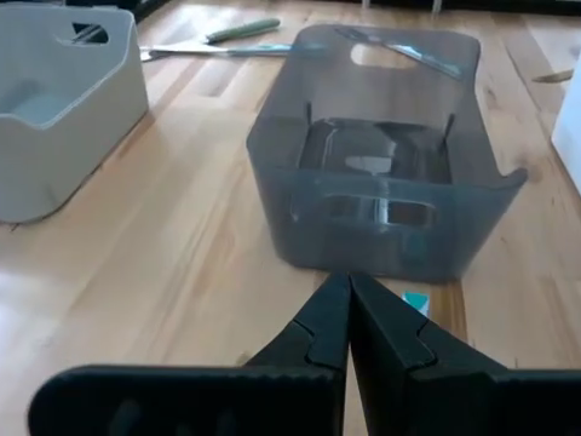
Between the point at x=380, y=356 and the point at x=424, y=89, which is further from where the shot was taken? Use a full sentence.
When the point at x=424, y=89 and the point at x=380, y=356 are compared by camera distance, the farther is the point at x=424, y=89.
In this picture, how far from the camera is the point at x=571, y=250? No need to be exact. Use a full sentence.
The depth of the point at x=571, y=250 is 24 cm.
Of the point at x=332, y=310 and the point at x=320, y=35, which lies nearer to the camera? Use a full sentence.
Between the point at x=320, y=35 and the point at x=332, y=310, the nearer to the camera turns out to be the point at x=332, y=310.
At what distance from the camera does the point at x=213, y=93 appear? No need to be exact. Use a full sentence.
The distance between the camera and the point at x=213, y=93 comes out to 41 cm.
